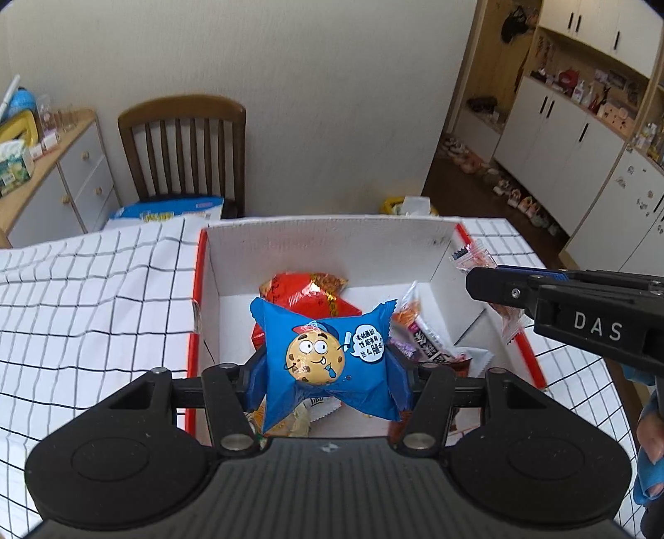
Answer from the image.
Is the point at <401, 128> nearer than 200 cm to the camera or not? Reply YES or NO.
YES
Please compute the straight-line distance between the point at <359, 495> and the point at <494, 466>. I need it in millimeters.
28
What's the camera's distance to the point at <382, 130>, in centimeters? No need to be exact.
104
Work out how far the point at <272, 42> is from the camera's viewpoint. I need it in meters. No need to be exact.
0.71
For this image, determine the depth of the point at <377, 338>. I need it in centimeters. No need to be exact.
13
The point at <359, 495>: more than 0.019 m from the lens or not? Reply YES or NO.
YES
